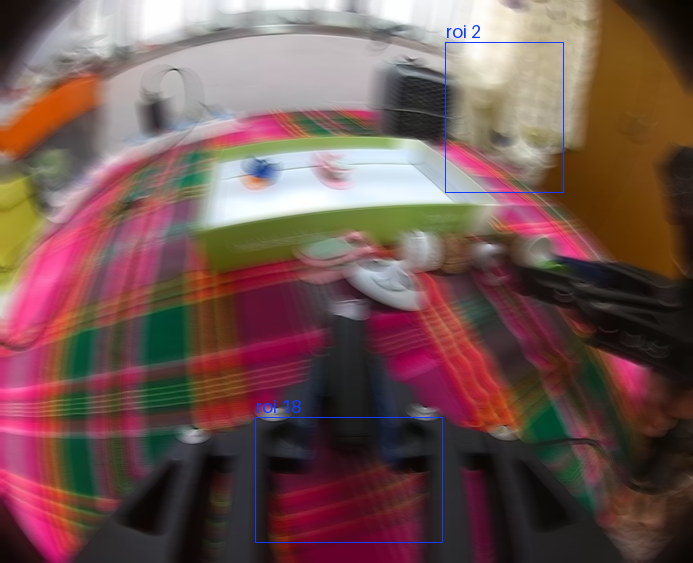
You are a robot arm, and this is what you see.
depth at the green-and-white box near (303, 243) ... 16 centimeters
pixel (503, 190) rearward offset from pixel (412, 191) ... 5 centimeters
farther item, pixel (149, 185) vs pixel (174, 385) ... pixel (149, 185)
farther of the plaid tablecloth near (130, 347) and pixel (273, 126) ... pixel (273, 126)
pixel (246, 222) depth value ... 14 centimeters
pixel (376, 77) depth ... 50 centimeters
